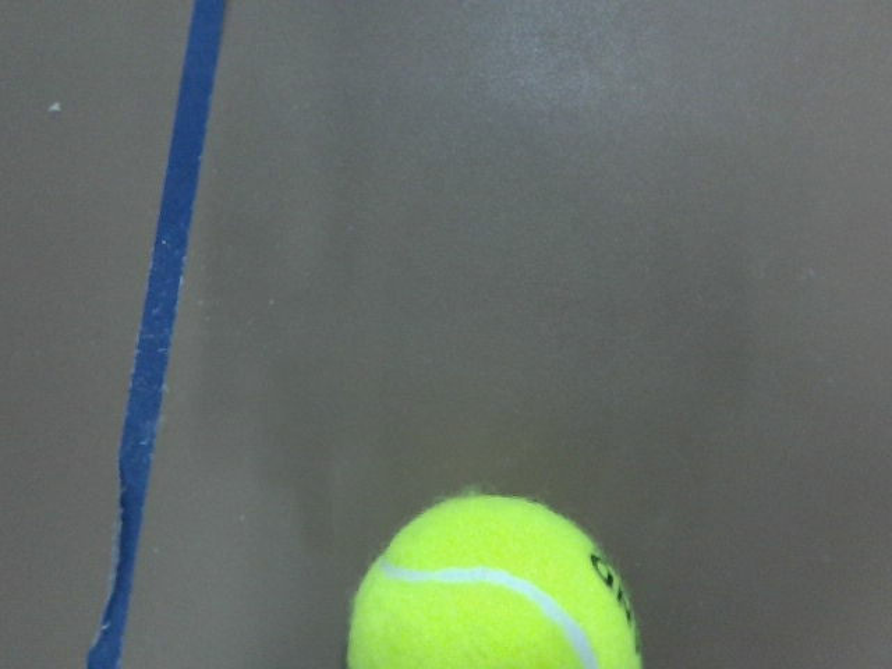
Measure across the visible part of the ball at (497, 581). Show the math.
Physical span: about 6.2 cm
Edge pixels: (363, 581), (620, 581)
Span in the image = 620 - 363 = 257 px
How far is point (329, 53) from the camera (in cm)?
19.5
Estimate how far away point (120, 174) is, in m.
0.20
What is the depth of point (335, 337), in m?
0.20
